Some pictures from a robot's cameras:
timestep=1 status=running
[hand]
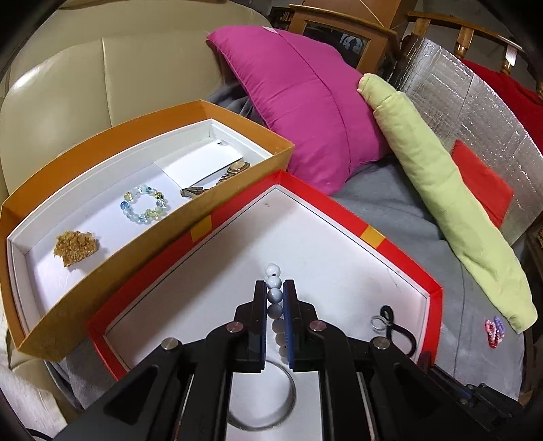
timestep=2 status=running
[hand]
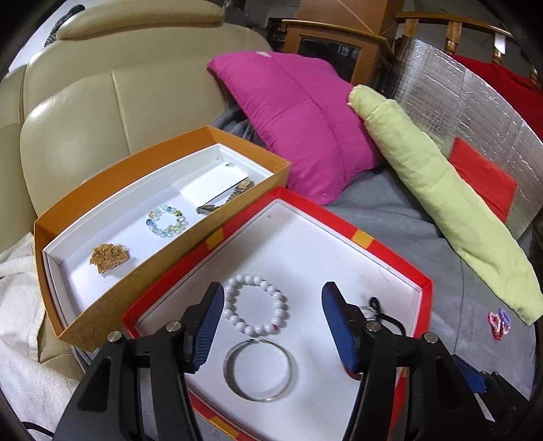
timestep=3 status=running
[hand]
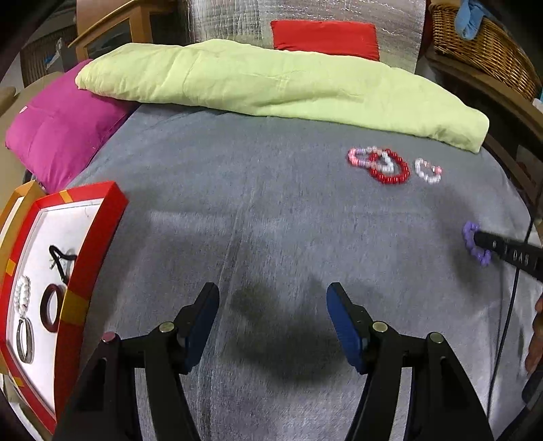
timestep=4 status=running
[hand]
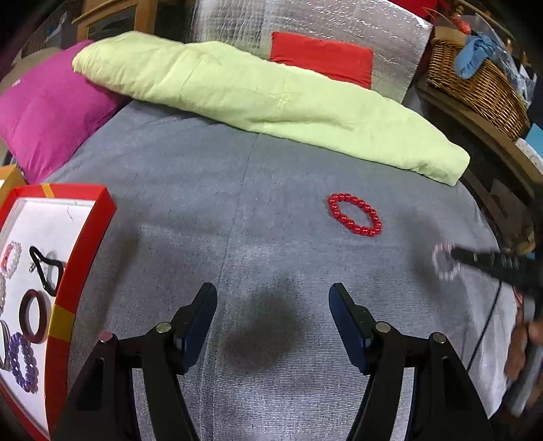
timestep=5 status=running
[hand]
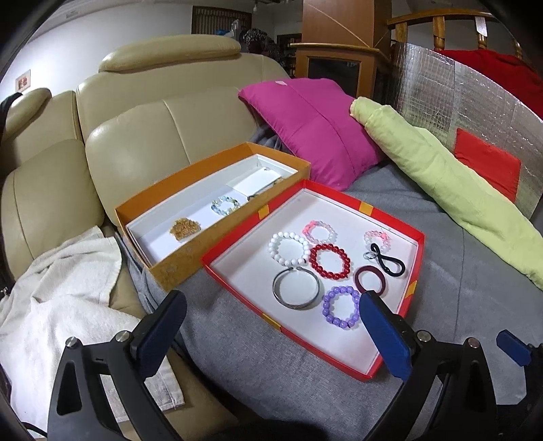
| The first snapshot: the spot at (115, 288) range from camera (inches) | 4.8 |
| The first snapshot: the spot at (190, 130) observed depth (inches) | 10.0 |
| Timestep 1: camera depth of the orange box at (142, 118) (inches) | 8.6 |
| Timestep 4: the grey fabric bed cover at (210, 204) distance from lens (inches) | 7.7 |
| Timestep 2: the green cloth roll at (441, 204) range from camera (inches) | 12.1 |
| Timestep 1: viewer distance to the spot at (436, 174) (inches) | 11.1 |
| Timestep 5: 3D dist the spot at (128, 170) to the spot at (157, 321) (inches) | 17.2 |
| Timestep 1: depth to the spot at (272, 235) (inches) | 8.5 |
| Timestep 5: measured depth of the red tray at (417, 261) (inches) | 10.2 |
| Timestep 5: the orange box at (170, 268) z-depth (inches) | 9.7 |
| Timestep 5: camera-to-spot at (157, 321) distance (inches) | 2.9 |
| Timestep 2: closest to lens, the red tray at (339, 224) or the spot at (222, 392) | spot at (222, 392) |
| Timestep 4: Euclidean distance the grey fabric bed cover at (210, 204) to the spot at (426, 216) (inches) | 11.9 |
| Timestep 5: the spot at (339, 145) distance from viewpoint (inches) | 17.1 |
